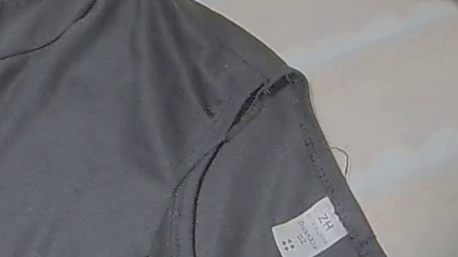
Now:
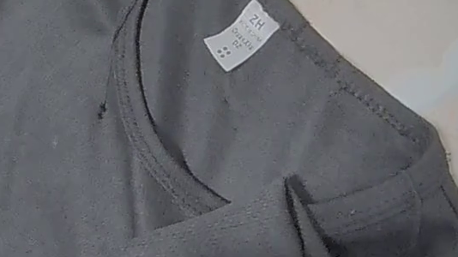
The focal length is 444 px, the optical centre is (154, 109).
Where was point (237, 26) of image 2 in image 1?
[304, 219]
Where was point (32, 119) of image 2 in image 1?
[61, 244]
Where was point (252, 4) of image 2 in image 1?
[324, 202]
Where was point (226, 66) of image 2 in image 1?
out of view
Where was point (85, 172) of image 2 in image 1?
out of view
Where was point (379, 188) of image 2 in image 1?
out of view
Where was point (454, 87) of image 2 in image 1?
out of view
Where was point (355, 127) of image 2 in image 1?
out of view
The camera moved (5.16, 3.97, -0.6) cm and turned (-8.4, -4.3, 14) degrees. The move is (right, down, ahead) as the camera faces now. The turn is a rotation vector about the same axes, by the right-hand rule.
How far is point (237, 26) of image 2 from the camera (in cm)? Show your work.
Match in image 1: (304, 219)
Lens distortion: too large to triangulate
Depth by eye ≈ 19.6 cm
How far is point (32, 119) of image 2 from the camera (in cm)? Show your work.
Match in image 1: (61, 244)
Lens distortion: too large to triangulate
Depth by eye ≈ 24.5 cm
